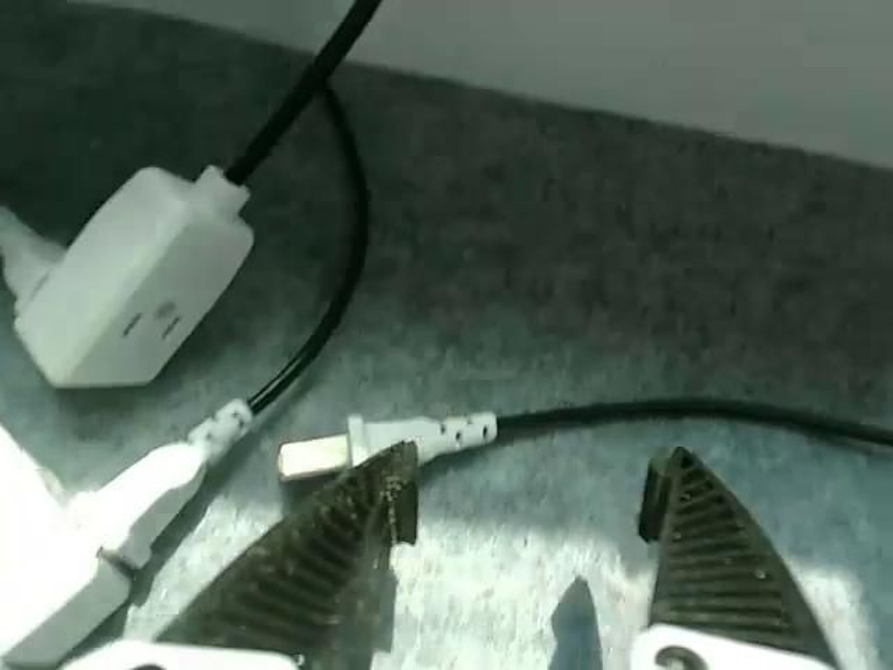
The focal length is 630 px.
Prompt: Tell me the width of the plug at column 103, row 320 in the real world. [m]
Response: around 0.033 m

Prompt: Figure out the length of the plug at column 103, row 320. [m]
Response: around 0.057 m

